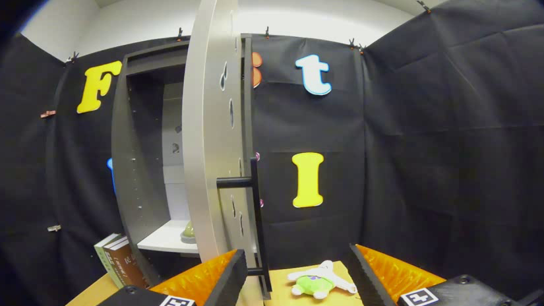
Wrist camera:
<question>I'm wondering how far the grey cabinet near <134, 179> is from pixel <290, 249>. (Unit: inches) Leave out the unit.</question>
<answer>31.7</answer>
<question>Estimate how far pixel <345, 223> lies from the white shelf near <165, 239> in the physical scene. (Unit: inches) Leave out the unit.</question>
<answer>33.9</answer>
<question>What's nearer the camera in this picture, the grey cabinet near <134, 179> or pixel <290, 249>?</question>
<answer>grey cabinet near <134, 179></answer>
